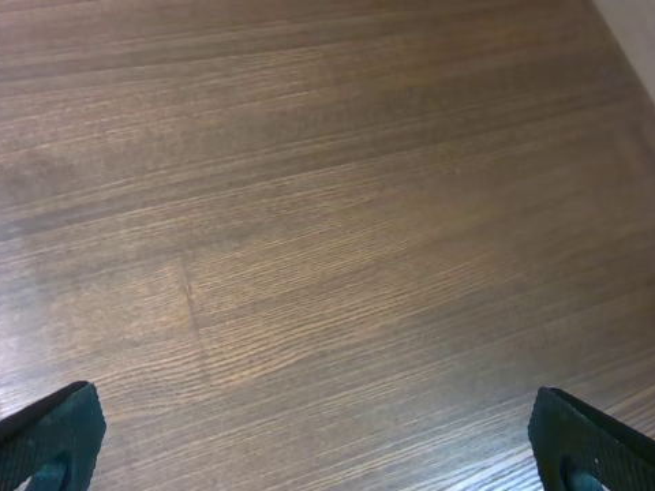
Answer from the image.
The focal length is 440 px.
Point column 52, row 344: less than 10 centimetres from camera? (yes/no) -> no
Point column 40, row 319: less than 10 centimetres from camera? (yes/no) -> no
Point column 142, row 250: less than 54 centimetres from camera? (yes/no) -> yes
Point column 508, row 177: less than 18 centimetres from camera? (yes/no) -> no
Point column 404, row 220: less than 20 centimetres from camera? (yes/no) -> no
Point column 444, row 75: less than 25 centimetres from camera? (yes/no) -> no
